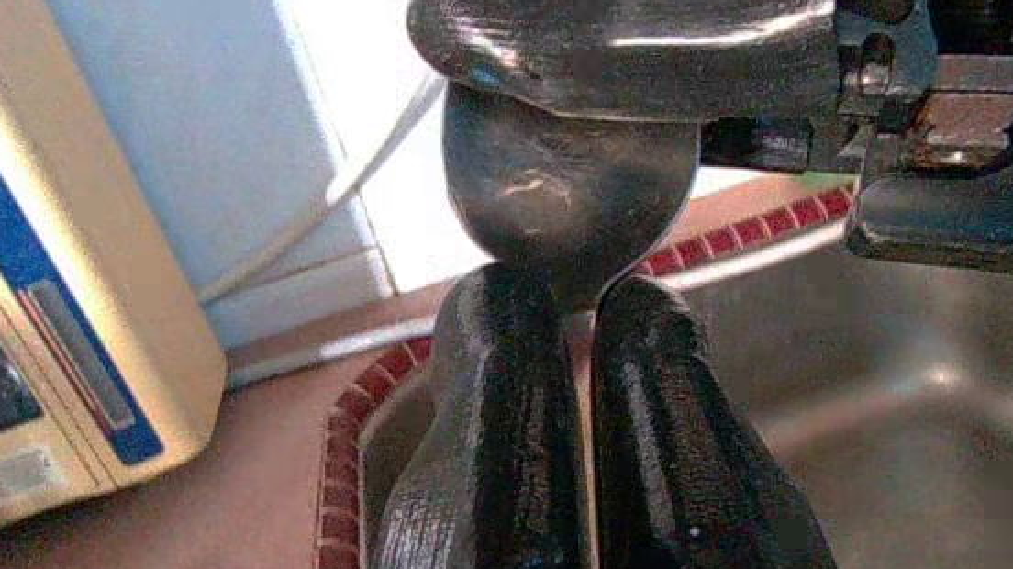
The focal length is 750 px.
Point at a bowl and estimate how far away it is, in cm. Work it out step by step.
Location: (558, 193)
Endpoints: (446, 186), (668, 225)
Size in pixels = sqrt((668 - 446)^2 + (225 - 186)^2) = 225 px
Physical size: about 3.4 cm
Depth = focal length * physical size / size in pixels = 750 * 3.4 / 225 = 11.3 cm
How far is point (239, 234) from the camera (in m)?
0.46
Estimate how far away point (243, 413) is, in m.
0.40
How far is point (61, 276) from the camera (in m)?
0.29
